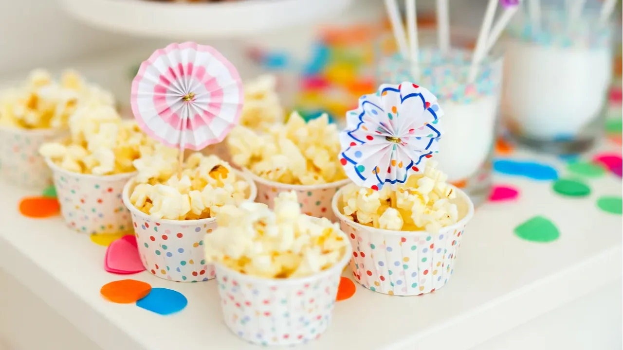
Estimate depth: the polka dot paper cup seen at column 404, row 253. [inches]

20.3 inches

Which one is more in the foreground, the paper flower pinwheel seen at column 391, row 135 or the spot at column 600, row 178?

the paper flower pinwheel seen at column 391, row 135

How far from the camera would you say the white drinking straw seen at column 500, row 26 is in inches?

23.4 inches

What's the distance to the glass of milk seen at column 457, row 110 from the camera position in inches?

23.0 inches

